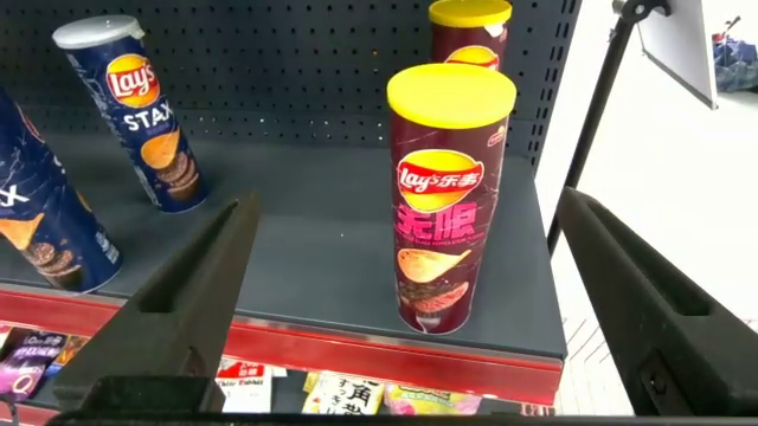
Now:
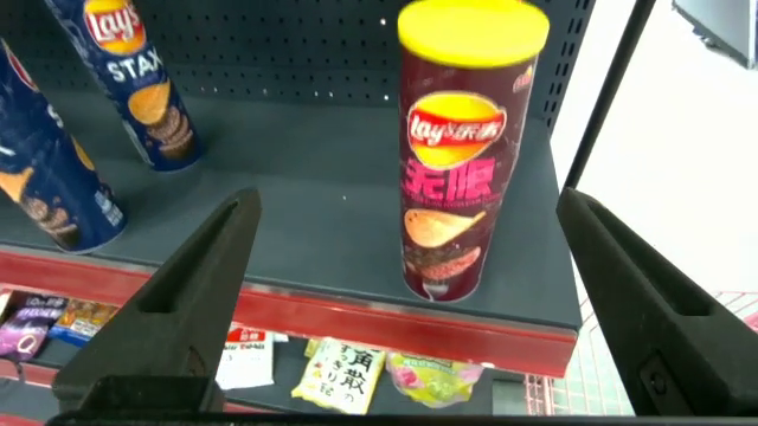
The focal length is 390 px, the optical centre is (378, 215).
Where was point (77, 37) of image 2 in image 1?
[98, 93]
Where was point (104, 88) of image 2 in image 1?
[119, 136]
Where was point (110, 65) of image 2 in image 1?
[126, 117]
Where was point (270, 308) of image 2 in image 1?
[268, 341]
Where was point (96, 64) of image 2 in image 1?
[114, 116]
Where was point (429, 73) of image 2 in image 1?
[415, 133]
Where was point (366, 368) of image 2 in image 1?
[365, 403]
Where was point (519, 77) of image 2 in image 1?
[492, 136]
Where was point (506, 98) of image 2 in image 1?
[482, 154]
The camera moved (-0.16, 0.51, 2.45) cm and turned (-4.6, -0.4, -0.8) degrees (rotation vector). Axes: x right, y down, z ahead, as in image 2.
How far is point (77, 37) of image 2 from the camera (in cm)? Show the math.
Same point in image 1: (98, 93)
Lens distortion: small
Without the rotation = (98, 93) rotated by (4.6, 0.4, 0.8) degrees = (96, 54)
Disparity in x = 96 − 77 = 19 px
Pixels from centre = 96 − 378 = -282 px
Depth = (focal length × move right − pixels from centre × move ahead) ÷ disparity = (390 × (-0.16) − (-282) × 2.45) ÷ 19 = (-62.4 − (-690.9)) ÷ 19 = 628.5 ÷ 19 = 33.1 cm
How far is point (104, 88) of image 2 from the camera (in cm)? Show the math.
Same point in image 1: (119, 136)
Lens distortion: small
Without the rotation = (119, 136) rotated by (4.6, 0.4, 0.8) degrees = (119, 100)
Disparity in x = 119 − 104 = 15 px
Pixels from centre = 119 − 378 = -259 px
Depth = (focal length × move right − pixels from centre × move ahead) ÷ disparity = (390 × (-0.16) − (-259) × 2.45) ÷ 15 = (-62.4 − (-634.55)) ÷ 15 = 572.15 ÷ 15 = 38.1 cm
